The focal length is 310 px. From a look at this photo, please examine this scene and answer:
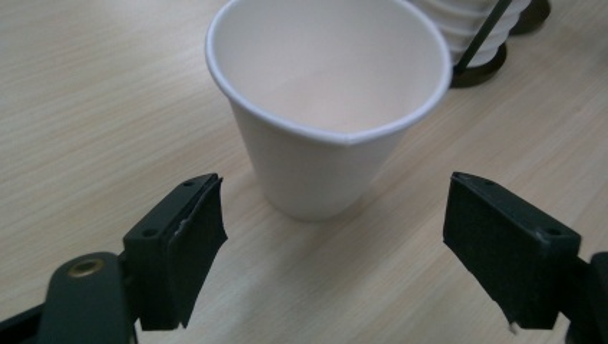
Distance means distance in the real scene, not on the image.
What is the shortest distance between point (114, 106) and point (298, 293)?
0.175 metres

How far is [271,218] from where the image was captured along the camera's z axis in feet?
0.572

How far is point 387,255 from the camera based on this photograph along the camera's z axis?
0.167m

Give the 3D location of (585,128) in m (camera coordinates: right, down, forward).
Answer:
(0.208, -0.033, 0.228)

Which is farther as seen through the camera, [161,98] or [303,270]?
[161,98]

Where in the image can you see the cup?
[330,129]

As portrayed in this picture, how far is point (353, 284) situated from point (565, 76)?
256mm

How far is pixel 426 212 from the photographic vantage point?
183 millimetres

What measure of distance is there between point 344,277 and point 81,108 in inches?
8.01

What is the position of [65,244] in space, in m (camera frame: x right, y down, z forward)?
(-0.124, 0.037, 0.160)

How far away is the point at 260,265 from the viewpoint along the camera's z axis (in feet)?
0.525

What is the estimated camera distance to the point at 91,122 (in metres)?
0.203

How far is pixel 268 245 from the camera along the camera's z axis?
0.166 m

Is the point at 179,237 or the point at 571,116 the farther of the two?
the point at 571,116

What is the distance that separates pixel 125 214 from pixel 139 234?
0.123 m

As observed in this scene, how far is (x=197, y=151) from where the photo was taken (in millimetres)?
196

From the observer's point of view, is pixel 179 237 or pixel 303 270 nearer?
pixel 179 237

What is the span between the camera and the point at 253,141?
0.113 metres
